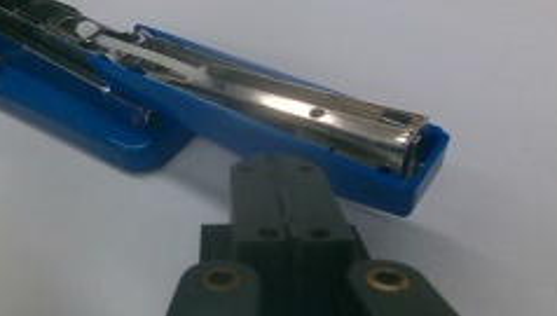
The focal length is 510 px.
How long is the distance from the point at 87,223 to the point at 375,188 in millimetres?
89

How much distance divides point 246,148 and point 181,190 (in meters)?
0.032

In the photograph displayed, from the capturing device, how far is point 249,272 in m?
0.068

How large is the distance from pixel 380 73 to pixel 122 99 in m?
0.102

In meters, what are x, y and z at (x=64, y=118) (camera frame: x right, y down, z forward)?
(-0.078, -0.014, 0.177)

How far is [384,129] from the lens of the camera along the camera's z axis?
126 millimetres

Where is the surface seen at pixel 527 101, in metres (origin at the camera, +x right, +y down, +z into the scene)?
(0.090, -0.020, 0.195)

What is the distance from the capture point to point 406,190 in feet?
0.402

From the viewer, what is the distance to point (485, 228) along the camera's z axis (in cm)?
15.5

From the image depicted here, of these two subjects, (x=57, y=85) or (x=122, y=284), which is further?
(x=57, y=85)

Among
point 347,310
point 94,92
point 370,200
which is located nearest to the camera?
point 347,310

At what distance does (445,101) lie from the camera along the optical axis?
0.643 ft

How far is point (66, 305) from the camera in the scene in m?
0.135

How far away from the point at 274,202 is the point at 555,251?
10.2 cm

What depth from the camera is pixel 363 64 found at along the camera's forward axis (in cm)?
21.3

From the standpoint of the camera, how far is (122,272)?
143 millimetres

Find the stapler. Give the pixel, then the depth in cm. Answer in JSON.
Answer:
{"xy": [179, 97], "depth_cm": 15.2}

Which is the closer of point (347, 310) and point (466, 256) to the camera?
point (347, 310)
